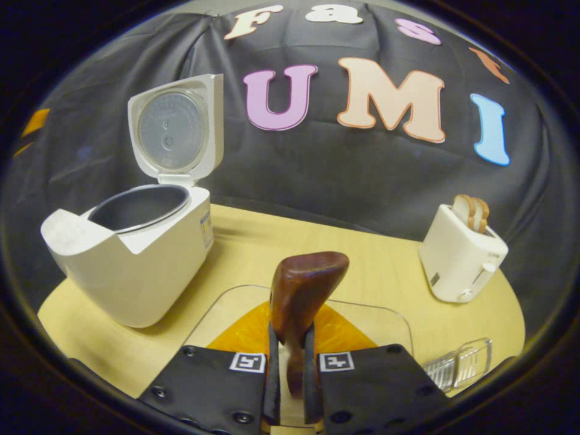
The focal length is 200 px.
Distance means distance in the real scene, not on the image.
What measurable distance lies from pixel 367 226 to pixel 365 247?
20.7cm

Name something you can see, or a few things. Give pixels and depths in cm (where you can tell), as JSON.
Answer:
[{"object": "table", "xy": [377, 266], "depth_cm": 39.9}, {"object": "toaster", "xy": [462, 257]}, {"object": "wooden spoon", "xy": [299, 302], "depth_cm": 7.7}]

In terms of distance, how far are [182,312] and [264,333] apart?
0.260 metres

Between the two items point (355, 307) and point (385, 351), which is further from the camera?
point (355, 307)

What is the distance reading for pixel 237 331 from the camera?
0.090m

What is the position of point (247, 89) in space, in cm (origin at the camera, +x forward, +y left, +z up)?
(55.6, 15.9, 53.7)

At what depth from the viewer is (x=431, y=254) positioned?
0.376m

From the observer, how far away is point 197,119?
269mm

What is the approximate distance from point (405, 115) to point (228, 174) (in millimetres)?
691

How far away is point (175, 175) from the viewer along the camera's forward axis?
0.336 metres

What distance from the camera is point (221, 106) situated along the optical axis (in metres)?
0.254

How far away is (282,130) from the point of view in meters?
0.603

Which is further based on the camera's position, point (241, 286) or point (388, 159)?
point (388, 159)

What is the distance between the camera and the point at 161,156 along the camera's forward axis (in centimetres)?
32.2

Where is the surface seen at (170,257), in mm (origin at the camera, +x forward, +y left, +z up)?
(230, 168, -62)

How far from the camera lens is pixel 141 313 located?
17.3cm

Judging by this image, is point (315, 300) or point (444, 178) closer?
point (315, 300)

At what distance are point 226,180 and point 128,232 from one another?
0.591 metres
